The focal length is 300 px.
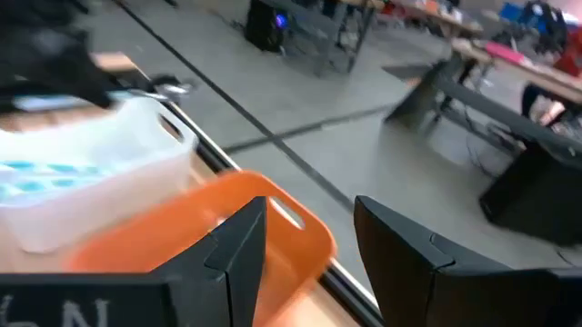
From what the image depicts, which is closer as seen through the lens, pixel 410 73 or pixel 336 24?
pixel 336 24

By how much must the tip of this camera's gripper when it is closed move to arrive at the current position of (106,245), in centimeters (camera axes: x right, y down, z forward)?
(-15.9, 5.0, 12.8)

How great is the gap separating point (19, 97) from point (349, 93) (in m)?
2.892

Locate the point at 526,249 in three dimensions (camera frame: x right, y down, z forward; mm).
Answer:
(1483, 553, 1834)

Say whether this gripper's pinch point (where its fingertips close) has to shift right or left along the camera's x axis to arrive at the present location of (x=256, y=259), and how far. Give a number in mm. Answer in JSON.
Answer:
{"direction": "left", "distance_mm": 20}

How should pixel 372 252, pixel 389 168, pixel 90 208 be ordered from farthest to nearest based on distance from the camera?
1. pixel 389 168
2. pixel 90 208
3. pixel 372 252

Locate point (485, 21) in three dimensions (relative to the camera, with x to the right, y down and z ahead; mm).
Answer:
(2989, -2146, 4471)

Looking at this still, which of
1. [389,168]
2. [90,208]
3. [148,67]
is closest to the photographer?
[90,208]

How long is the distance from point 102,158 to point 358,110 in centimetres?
260.8

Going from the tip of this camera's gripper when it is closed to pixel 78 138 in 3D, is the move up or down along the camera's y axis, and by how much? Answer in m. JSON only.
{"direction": "up", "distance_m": 0.048}

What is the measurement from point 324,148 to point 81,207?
192.6cm

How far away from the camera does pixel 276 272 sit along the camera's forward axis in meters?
0.329

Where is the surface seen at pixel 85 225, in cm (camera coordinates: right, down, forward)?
(-20.9, 6.6, 29.9)

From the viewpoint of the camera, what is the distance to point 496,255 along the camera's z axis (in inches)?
67.99

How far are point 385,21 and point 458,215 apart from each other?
4524 millimetres

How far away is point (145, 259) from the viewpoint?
280 millimetres

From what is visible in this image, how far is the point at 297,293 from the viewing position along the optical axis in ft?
0.877

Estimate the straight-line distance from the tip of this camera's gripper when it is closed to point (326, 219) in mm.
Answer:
1543

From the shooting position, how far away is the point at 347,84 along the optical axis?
10.548 ft

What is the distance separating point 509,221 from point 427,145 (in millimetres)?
899

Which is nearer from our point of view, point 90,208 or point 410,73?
point 90,208

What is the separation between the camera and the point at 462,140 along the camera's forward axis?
2.859 meters

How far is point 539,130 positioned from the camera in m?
1.911

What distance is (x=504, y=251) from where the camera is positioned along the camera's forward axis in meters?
1.772

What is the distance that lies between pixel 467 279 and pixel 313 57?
3.780 m

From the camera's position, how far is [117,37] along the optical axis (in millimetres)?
2690
